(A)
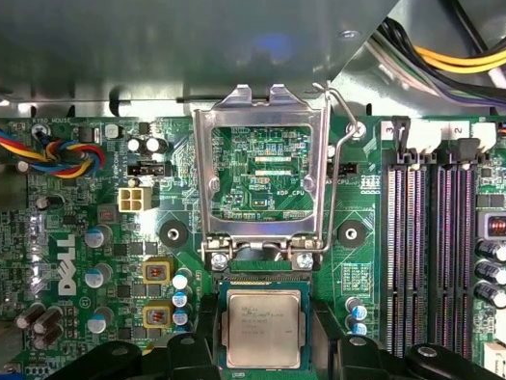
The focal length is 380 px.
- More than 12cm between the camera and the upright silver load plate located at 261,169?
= yes
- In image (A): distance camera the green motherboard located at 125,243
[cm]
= 16.1
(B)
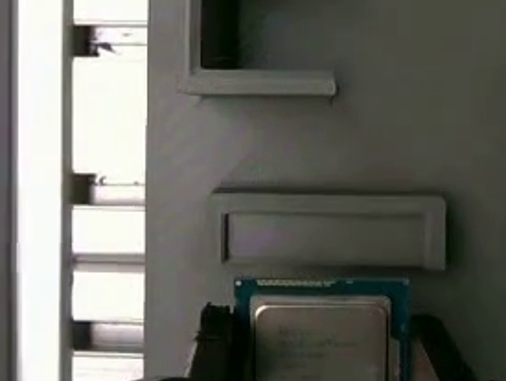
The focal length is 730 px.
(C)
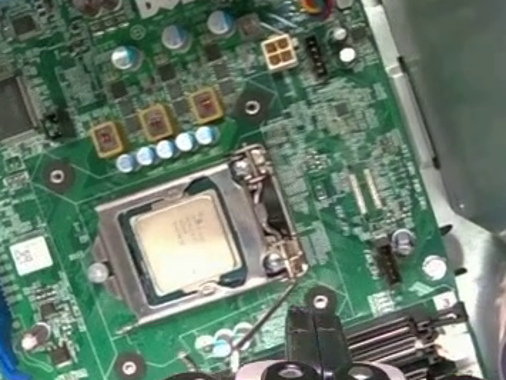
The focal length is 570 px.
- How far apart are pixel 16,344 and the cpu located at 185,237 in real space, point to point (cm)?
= 7.7
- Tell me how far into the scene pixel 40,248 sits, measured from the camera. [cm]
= 21.3
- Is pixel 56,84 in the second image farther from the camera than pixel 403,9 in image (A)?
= yes
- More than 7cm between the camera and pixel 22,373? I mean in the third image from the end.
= yes
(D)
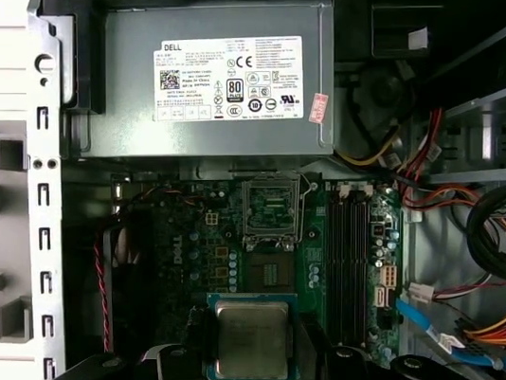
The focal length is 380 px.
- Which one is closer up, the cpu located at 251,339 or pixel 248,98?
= cpu located at 251,339
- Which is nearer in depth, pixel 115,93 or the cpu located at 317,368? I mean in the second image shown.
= cpu located at 317,368
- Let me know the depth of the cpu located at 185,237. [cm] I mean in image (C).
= 20.3
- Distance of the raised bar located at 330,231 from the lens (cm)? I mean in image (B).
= 17.9
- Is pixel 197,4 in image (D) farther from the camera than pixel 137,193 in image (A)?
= yes
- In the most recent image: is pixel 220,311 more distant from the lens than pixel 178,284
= no
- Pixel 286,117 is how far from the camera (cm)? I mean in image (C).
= 20.2
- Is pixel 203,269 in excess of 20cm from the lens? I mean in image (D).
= yes
